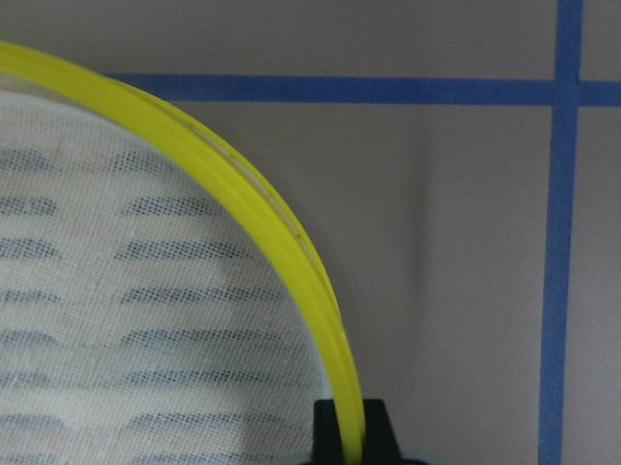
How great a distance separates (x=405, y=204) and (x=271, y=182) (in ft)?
0.174

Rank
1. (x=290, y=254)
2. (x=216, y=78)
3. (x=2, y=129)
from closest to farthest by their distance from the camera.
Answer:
(x=290, y=254) → (x=2, y=129) → (x=216, y=78)

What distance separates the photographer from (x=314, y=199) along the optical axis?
196 mm

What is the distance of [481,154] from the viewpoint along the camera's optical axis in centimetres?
19.4

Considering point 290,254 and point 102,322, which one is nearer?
point 290,254

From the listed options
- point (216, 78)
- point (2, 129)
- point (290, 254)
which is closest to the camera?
point (290, 254)

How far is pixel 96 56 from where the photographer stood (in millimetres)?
192

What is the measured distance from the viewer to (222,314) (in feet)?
0.553

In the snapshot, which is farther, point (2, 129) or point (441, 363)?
point (441, 363)

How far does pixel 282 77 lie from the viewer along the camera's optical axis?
192mm

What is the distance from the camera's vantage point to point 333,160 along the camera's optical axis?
19.4 centimetres

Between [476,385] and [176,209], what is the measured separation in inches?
5.30

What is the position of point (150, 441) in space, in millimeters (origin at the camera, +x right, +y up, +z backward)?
(-56, -73, -176)

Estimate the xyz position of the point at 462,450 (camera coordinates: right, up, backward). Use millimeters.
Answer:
(62, -88, -203)

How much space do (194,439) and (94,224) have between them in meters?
0.081

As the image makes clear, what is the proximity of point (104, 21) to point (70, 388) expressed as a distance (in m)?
0.134

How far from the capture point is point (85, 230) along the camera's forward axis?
0.541 ft

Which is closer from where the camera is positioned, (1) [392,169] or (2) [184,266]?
(2) [184,266]

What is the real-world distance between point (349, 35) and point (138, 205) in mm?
100

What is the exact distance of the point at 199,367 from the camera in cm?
17.3

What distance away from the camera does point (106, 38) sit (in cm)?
19.2

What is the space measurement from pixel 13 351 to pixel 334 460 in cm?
11.9

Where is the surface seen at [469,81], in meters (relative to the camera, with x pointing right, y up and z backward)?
(0.060, 0.057, -0.192)
